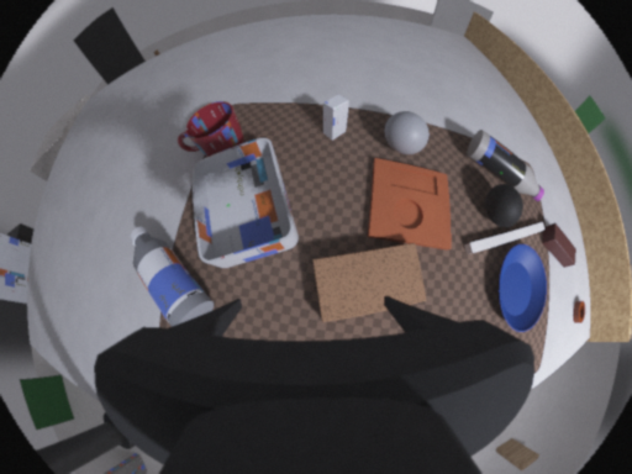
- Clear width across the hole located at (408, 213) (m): 0.044
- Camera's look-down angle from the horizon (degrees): 75
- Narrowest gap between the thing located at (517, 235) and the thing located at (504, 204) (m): 0.011
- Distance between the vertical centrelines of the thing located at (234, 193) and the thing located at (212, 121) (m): 0.131
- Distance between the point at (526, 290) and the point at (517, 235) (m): 0.097
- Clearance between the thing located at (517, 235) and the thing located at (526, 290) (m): 0.014
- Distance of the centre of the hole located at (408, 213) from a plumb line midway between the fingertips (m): 0.162
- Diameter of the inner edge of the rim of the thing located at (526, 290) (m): 0.135
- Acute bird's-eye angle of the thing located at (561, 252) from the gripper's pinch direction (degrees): 33
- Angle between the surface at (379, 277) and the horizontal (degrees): 0
